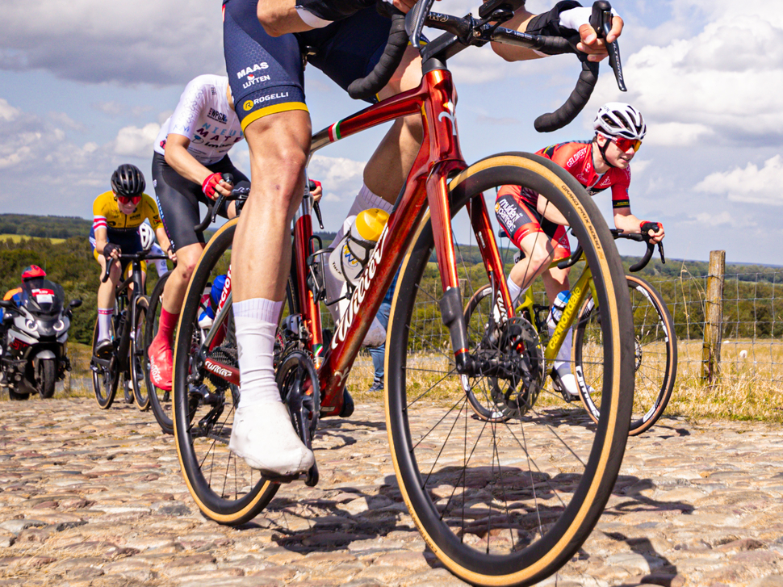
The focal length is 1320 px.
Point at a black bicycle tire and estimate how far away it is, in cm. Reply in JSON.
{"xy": [602, 434], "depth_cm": 182.1}
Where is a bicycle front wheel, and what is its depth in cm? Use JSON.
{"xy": [505, 405], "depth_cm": 206.8}
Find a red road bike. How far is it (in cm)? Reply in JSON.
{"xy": [433, 366], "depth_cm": 213.2}
